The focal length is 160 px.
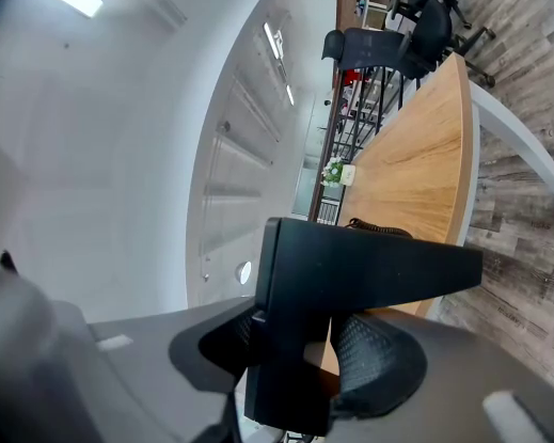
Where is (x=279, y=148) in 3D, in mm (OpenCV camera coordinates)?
(43, -2825, 5976)

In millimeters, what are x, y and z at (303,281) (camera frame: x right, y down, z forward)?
(13, 31, 79)

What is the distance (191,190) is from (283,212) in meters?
5.254

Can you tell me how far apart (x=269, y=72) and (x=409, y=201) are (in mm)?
5470

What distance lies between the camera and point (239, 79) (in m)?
2.908

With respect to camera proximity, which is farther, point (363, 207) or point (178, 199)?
point (178, 199)

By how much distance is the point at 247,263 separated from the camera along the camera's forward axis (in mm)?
3433

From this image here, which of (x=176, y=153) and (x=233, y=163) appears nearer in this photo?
(x=176, y=153)

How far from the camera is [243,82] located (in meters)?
3.106

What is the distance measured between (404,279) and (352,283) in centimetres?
3.4

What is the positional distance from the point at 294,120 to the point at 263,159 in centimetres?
193.7

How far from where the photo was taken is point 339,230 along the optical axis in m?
0.077

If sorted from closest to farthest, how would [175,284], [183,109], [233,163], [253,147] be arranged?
[183,109], [175,284], [233,163], [253,147]

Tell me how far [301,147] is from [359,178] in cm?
571.3

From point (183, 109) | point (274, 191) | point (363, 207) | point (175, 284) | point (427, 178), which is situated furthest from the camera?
point (274, 191)

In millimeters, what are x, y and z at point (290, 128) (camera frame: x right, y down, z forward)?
(465, -3544, 5633)

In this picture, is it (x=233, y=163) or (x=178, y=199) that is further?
(x=233, y=163)

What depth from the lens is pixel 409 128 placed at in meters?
0.276

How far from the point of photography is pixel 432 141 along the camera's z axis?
190 mm

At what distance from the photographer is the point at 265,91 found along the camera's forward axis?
3.988 metres

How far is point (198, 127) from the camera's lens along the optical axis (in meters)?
1.380

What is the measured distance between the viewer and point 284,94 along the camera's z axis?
4.493m

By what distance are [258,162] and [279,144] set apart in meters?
1.187
